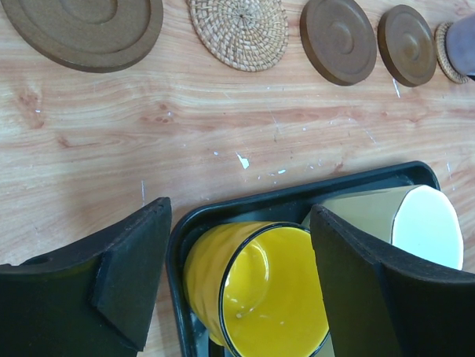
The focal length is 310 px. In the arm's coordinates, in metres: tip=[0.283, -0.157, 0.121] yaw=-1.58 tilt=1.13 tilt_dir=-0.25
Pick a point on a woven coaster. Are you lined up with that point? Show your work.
Woven coaster: at (239, 18)
Where the gripper would land, going straight down: (186, 215)
Gap right in the picture ≈ 0.041 m
Gap up in the picture ≈ 0.186 m
Picture right, in the arm's axes = (cos(yaw), sin(yaw)) = (cos(-1.58), sin(-1.58)) = (-0.009, -1.000)
Picture up, in the arm's axes = (-sin(yaw), cos(yaw)) = (1.000, -0.009)
Move = gap right × picture right + gap up × picture up = 0.041 × (-0.009, -1.000) + 0.186 × (1.000, -0.009) = (0.186, -0.043) m
New position = tip + move = (0.283, -0.157) + (0.186, -0.043) = (0.469, -0.200) m
Length of the move = √(0.186² + (-0.043)²) = 0.191 m
Lined up (within 0.02 m)? 0.191 ≥ 0.02, so no
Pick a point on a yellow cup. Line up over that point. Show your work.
Yellow cup: at (253, 284)
Where the gripper would land, going straight down: (186, 215)
Gap right in the picture ≈ 0.064 m
Gap up in the picture ≈ -0.053 m
Picture right, in the arm's axes = (cos(yaw), sin(yaw)) = (cos(-1.58), sin(-1.58)) = (-0.009, -1.000)
Picture up, in the arm's axes = (-sin(yaw), cos(yaw)) = (1.000, -0.009)
Move = gap right × picture right + gap up × picture up = 0.064 × (-0.009, -1.000) + (-0.053) × (1.000, -0.009) = (-0.054, -0.064) m
New position = tip + move = (0.283, -0.157) + (-0.054, -0.064) = (0.229, -0.221) m
Length of the move = √((-0.054)² + (-0.064)²) = 0.084 m
Lined up before moving (within 0.02 m)? 0.084 ≥ 0.02, so no
